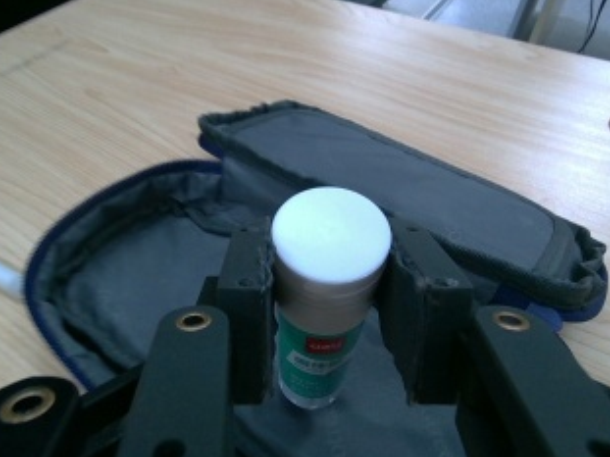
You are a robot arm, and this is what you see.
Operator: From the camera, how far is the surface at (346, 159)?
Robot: It's 230 mm away.
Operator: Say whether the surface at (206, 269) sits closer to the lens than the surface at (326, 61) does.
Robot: Yep
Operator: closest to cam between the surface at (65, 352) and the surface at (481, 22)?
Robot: That's the surface at (65, 352).
